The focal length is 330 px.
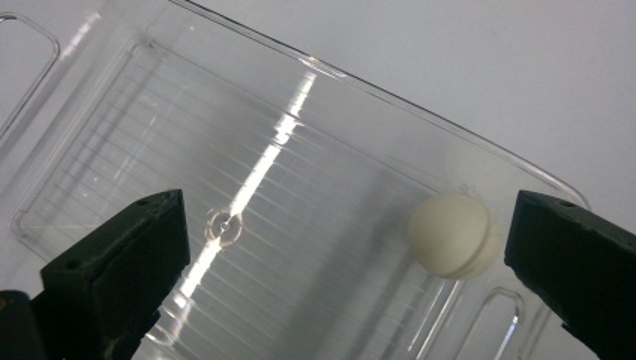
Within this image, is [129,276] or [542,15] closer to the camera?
[129,276]

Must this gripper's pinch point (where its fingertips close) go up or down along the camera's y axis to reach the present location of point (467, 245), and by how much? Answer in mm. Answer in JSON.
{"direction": "down", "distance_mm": 20}

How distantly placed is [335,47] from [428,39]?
56 millimetres

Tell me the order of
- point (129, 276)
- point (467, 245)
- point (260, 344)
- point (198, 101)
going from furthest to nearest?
1. point (198, 101)
2. point (260, 344)
3. point (467, 245)
4. point (129, 276)

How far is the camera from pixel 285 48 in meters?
0.205

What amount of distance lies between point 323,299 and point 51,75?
237 millimetres

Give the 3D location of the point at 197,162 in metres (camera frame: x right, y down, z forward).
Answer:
(-0.073, -0.010, 0.198)

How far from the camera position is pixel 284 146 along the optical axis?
0.631 feet

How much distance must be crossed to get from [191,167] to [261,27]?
100 mm

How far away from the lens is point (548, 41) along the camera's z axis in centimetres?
18.5

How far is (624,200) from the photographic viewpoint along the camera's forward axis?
0.546ft

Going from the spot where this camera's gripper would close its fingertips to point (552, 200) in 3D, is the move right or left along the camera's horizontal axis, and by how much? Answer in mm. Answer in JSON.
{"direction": "right", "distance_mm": 48}

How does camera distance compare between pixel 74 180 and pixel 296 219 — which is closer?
pixel 296 219

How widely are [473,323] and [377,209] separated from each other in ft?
0.246

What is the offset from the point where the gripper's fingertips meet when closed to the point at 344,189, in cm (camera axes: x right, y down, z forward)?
(0.5, -0.1, 7.1)

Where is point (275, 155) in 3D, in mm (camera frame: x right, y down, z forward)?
(-24, -14, 192)

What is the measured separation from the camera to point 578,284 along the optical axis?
2.71 inches

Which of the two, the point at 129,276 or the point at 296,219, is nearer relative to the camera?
the point at 129,276

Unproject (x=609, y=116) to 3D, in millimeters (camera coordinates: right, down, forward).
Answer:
(159, -34, 174)

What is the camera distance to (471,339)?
0.536 feet

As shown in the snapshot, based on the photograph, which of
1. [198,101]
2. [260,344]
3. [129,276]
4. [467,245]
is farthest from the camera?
[198,101]

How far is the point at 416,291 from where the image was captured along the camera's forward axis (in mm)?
170

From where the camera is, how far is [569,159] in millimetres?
173

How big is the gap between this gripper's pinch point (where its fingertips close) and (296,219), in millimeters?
77

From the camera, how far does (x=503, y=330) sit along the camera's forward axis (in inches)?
6.40

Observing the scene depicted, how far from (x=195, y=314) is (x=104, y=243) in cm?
14.0

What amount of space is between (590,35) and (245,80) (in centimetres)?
20.2
